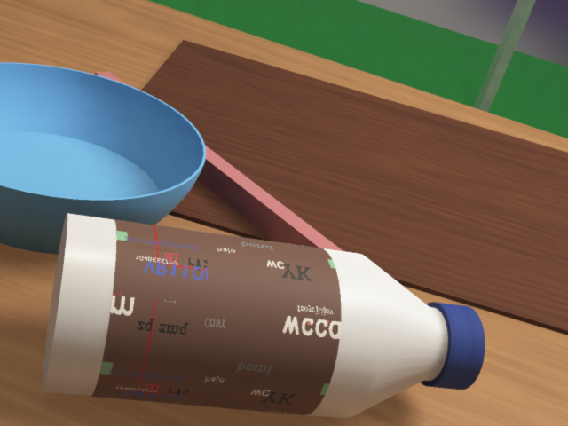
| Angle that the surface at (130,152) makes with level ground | 56° |
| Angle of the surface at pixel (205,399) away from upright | 27° |
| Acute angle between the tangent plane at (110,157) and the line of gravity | 90° |
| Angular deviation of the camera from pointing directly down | 63° |
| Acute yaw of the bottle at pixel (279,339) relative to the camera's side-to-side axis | 11° |
